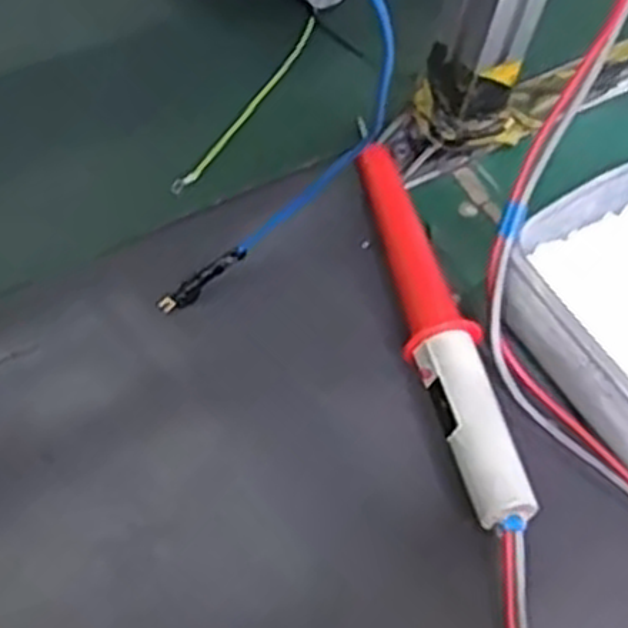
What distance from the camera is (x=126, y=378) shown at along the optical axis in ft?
1.850

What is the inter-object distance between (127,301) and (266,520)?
0.491ft

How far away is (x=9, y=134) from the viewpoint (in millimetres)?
656

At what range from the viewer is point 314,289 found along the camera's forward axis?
0.607m

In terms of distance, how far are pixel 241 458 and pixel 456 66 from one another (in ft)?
0.875

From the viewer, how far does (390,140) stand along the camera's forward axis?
0.660 m

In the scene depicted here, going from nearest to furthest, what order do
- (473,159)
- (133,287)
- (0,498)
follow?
1. (0,498)
2. (133,287)
3. (473,159)

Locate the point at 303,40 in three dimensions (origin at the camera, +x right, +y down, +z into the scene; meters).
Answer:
(-0.009, -0.201, 0.733)

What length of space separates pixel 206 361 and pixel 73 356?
7.5cm

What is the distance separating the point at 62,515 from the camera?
1.724 ft

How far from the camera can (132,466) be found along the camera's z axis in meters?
0.545

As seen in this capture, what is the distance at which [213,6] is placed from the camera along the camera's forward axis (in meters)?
0.761

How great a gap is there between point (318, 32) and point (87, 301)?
293 millimetres

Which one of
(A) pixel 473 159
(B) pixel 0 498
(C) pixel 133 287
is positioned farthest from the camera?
(A) pixel 473 159

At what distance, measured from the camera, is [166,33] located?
741mm

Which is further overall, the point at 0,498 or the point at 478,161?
the point at 478,161

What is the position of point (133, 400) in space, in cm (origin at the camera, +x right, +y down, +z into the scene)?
(-10.1, 4.8, 56.1)

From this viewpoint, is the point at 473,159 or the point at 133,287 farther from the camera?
the point at 473,159

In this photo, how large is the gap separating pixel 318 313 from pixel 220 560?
0.510ft

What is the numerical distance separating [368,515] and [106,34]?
1.322ft

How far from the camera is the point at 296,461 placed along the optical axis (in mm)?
560

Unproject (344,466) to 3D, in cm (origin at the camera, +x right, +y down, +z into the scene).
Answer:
(1.6, 8.3, 56.1)
